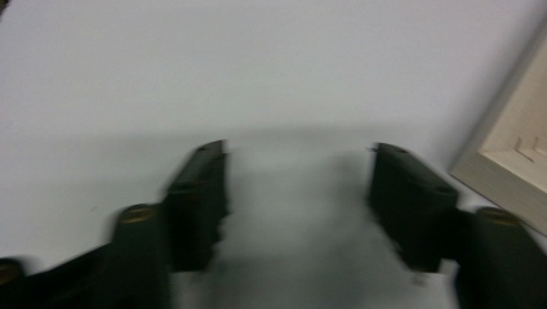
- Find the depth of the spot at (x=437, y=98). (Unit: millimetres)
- about 140 mm
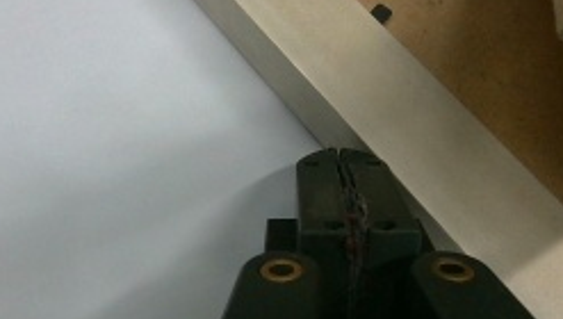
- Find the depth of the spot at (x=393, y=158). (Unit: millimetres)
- about 114 mm
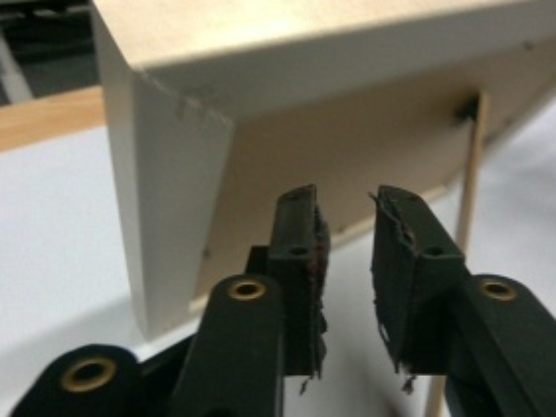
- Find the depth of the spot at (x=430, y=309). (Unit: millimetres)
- about 77 mm
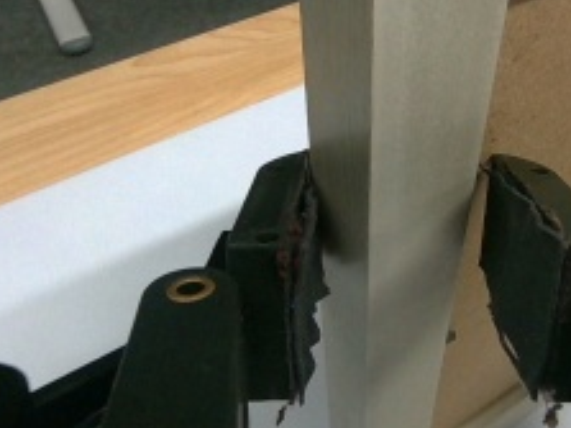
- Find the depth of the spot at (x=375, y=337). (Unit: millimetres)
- about 108 mm
